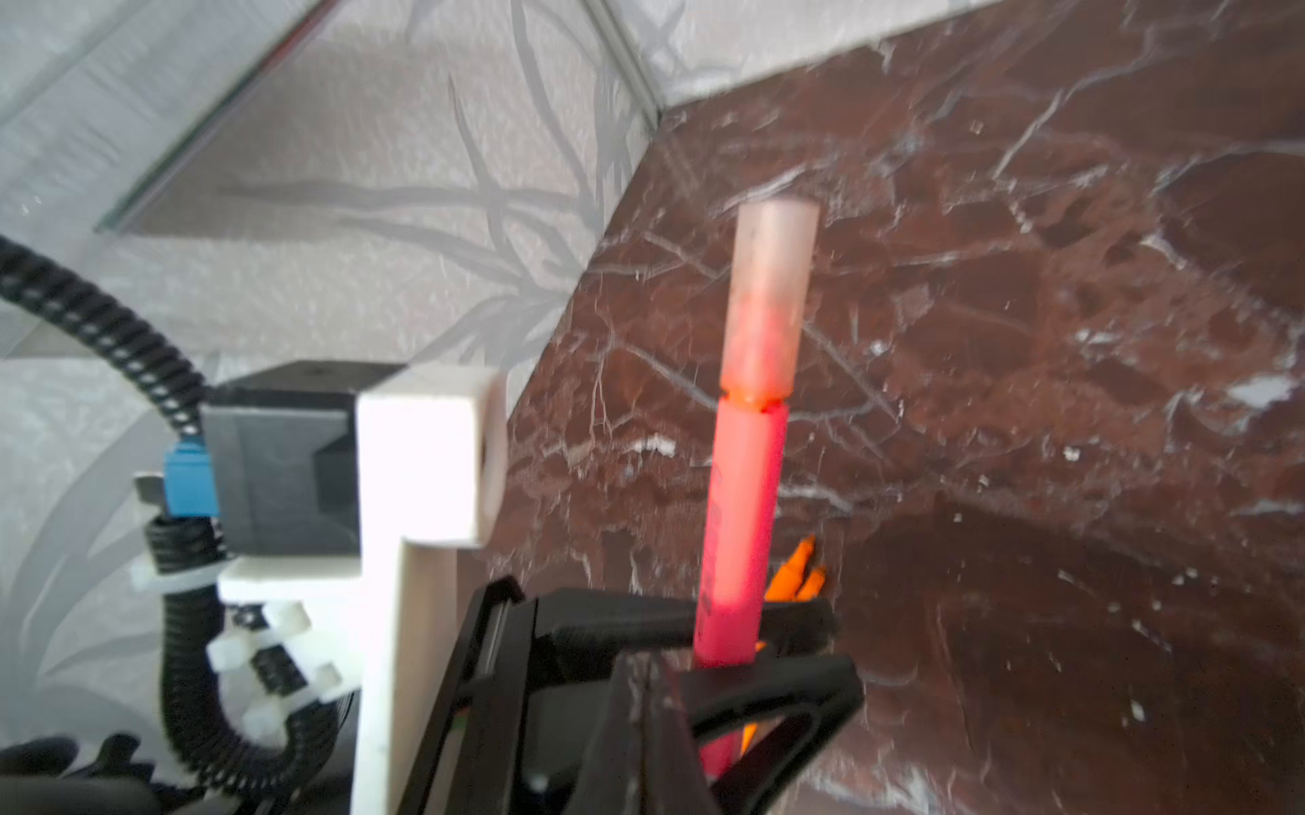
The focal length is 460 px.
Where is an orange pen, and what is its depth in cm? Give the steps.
Pixel: (777, 225)
Opposite edges: (714, 666), (781, 198)
Size in the image = sqrt((781 - 714)**2 + (666 - 198)**2) = 473 px
Physical size ~ 9.9 cm
Distance from the camera = focal length * physical size / size in the image = 460 * 9.9 / 473 = 9.6 cm
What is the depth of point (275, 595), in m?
0.081
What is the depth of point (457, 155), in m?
0.519
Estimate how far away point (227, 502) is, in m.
0.079
